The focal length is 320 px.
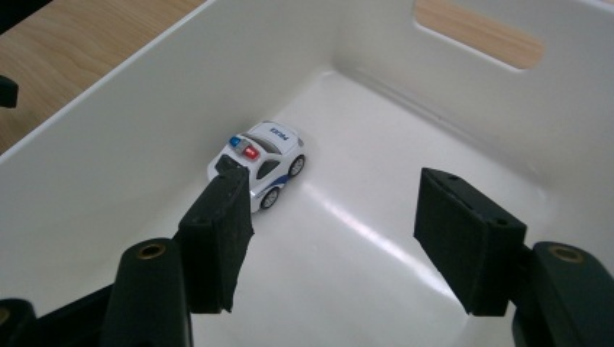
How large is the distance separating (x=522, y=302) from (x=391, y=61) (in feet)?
0.580

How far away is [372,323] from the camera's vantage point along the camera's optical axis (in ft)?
0.550

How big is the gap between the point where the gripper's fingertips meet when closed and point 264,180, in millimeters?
77

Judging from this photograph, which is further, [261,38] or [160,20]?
[160,20]

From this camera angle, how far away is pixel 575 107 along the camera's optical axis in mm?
149

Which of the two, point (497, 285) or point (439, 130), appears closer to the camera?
point (497, 285)

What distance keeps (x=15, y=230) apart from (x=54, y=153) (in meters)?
0.040

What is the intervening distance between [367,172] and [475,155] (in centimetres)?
7.0

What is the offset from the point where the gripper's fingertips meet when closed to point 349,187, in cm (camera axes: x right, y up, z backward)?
(1.9, 0.0, -9.0)

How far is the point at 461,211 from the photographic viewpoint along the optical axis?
78mm

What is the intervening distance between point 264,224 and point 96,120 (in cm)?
10.5

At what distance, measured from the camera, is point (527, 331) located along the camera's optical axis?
0.213ft

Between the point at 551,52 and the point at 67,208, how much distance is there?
242 millimetres

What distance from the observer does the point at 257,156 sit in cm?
17.6

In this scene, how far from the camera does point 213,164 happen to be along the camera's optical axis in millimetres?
189

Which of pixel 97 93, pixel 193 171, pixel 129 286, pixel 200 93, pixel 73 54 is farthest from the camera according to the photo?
pixel 73 54

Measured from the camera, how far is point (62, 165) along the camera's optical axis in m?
0.143

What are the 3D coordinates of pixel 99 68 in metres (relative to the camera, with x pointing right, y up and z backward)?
(-0.189, 0.097, -0.285)

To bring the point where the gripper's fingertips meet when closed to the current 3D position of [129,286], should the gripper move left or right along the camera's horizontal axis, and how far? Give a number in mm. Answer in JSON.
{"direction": "left", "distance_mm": 41}

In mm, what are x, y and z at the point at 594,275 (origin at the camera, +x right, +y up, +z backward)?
(55, -19, -60)

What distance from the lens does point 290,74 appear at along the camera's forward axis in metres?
0.221

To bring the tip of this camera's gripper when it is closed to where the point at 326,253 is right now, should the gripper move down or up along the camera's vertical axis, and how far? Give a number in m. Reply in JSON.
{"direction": "down", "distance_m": 0.039}

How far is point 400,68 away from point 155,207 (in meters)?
0.183

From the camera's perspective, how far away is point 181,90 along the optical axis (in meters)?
0.168

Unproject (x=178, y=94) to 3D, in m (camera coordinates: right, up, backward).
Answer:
(-0.068, 0.043, -0.168)

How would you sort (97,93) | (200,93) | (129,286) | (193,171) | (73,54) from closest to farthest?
(129,286), (97,93), (200,93), (193,171), (73,54)
